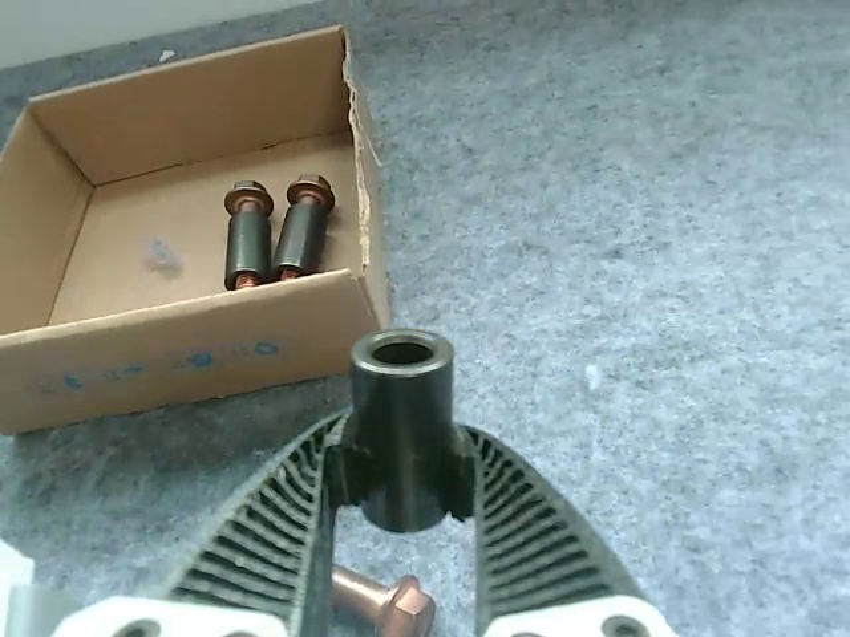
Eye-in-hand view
What size is the black sleeve seen at (399, 418) along its longest edge, in cm? Tell me briefly.
Around 3.7 cm long.
To pick up the black sleeve seen at (399, 418), how wide is it across, in cm? Tell me briefly.
It's about 2.0 cm across.
